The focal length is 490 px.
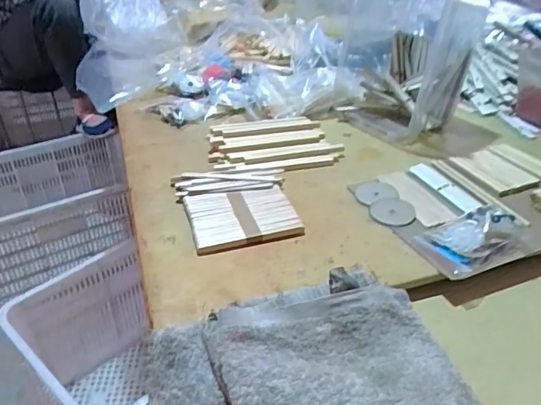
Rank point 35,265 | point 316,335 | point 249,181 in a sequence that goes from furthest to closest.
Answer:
point 35,265
point 249,181
point 316,335

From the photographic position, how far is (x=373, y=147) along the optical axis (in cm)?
74.9

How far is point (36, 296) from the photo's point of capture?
3.723ft

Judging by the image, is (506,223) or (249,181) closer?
(506,223)

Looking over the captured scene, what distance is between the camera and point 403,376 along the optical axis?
1.220 ft

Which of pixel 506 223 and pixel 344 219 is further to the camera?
pixel 344 219

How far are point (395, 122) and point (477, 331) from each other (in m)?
0.417

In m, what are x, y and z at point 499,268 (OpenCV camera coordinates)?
(0.240, 0.069, 0.509)

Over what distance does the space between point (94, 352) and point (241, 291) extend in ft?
3.257

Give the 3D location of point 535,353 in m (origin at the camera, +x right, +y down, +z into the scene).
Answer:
(0.247, 0.141, 0.453)

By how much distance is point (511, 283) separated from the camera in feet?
1.688

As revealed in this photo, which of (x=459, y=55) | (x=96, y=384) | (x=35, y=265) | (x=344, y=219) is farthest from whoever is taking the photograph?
(x=35, y=265)

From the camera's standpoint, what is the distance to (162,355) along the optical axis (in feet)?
1.317

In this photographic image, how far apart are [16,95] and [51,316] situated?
1.259 m

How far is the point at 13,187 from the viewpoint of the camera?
1702mm

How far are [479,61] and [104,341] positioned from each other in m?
1.139

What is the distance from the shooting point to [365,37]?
107.4cm

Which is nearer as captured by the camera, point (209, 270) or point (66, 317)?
point (209, 270)

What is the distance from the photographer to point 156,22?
41.94 inches

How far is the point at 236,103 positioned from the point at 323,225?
36.5 cm

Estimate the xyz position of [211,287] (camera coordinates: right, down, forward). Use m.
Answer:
(-0.057, 0.083, 0.477)

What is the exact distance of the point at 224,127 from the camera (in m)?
0.725

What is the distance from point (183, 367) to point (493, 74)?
0.812 m
